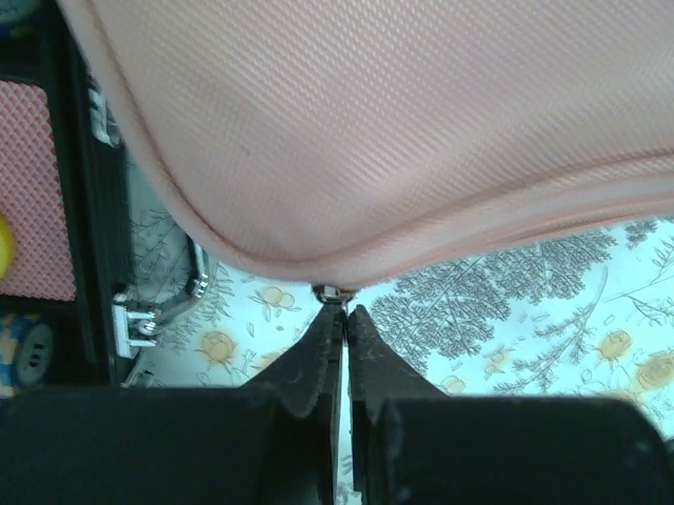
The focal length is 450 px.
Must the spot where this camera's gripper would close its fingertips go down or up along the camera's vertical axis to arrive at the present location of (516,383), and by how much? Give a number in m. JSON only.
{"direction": "down", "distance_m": 0.057}

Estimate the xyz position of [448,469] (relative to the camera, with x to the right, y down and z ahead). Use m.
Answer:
(0.008, 0.015, 0.030)

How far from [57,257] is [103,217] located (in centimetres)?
3.9

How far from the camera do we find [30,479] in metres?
0.03

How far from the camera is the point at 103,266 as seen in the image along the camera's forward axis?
0.18m

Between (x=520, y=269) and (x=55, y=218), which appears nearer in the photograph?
(x=55, y=218)

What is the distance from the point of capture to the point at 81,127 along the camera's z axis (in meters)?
0.15

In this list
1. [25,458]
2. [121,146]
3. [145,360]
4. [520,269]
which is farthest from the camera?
[145,360]

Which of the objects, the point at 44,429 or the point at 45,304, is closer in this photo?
the point at 44,429

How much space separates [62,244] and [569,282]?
23.6cm

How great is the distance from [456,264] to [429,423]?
0.20 m

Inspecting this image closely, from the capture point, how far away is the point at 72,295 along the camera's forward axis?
0.20 meters

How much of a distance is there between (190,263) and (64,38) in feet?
0.35

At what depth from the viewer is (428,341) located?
24.5 centimetres

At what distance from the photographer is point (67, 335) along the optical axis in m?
0.21

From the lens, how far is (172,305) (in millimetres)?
214

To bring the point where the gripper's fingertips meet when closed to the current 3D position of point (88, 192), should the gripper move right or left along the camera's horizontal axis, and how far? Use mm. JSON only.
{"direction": "left", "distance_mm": 91}

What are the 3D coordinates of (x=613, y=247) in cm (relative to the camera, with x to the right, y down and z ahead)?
(13.8, -0.2, 21.9)

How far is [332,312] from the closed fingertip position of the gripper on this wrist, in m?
0.02

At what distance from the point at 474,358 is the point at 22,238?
0.23m

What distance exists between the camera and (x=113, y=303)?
188 millimetres

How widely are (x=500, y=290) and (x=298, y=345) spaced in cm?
15.6

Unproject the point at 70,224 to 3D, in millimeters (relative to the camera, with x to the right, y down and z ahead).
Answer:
(-99, -10, 170)

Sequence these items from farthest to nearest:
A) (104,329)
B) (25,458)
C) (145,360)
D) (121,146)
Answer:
(145,360) → (104,329) → (121,146) → (25,458)

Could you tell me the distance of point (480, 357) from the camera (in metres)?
0.25

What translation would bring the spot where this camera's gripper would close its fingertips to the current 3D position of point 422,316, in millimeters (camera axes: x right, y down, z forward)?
(42, 13, 88)

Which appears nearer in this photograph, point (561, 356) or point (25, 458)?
point (25, 458)
